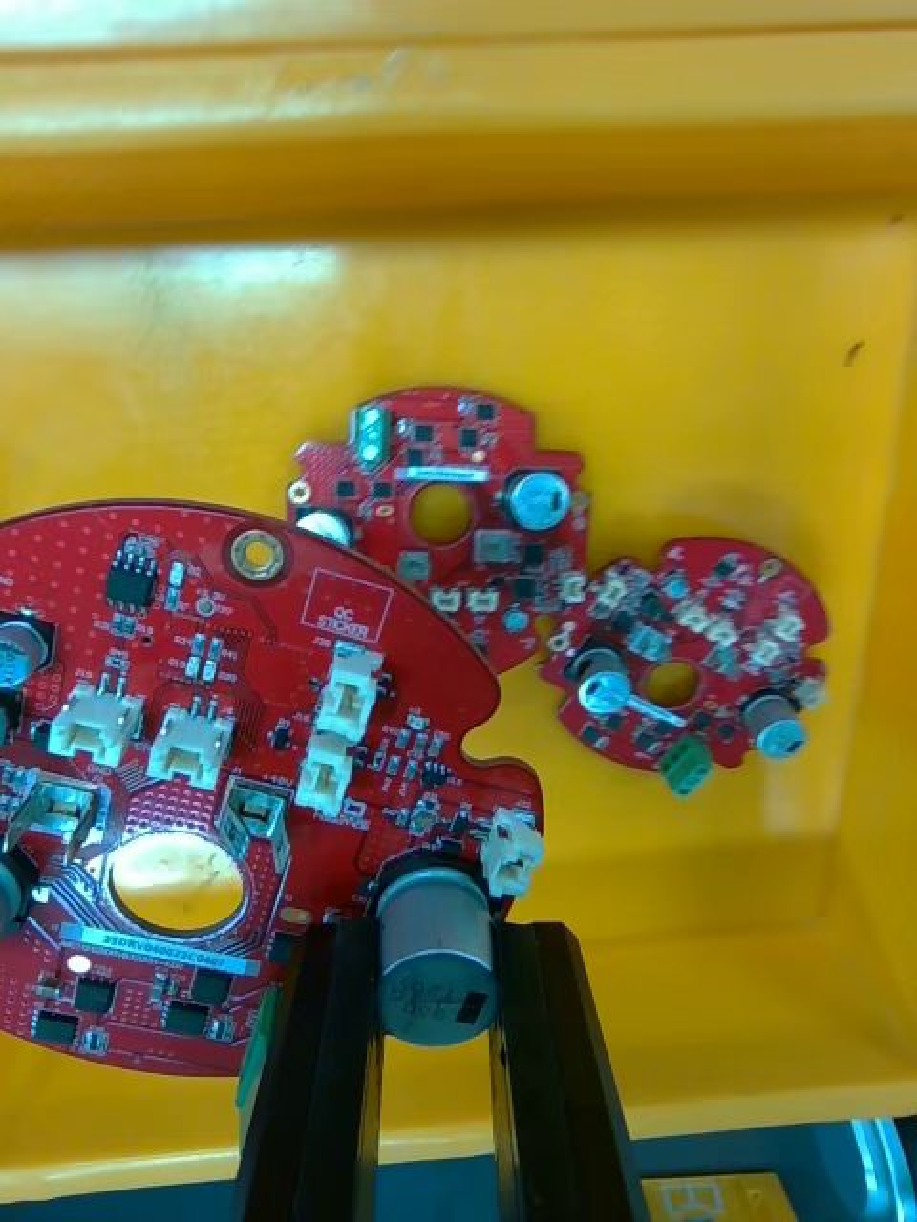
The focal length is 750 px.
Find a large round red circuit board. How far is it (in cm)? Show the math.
Position in the image: (524, 541)
Endpoints: (351, 423), (580, 592)
Size in pixels = √((580 − 351)² + (592 − 423)²) = 285 px
Real size ≈ 8.5 cm
Distance from the camera = focal length × real size ÷ size in pixels = 750 × 8.5 ÷ 285 = 22.4 cm
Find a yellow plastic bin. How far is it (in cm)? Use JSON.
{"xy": [721, 281], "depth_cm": 21.6}
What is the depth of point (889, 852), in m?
0.260
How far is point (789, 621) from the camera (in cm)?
23.7
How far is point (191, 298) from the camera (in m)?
0.210
